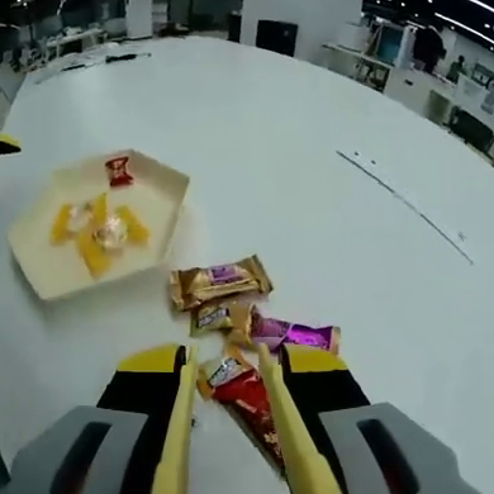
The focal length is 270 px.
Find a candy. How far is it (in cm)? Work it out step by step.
Location: (198, 285)
Edges: (170, 292), (265, 273)
Size in the image = √((265 − 170)² + (292 − 273)²) = 97 px
Actual size ≈ 8.4 cm
Depth = focal length × actual size / size in the image = 270 × 8.4 / 97 = 23.4 cm
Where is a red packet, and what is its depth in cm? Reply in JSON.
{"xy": [119, 175], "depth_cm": 31.1}
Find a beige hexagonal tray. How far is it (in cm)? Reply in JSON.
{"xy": [55, 270], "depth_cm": 22.3}
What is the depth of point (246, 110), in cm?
51.7
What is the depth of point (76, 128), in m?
0.449
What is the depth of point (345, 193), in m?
0.348
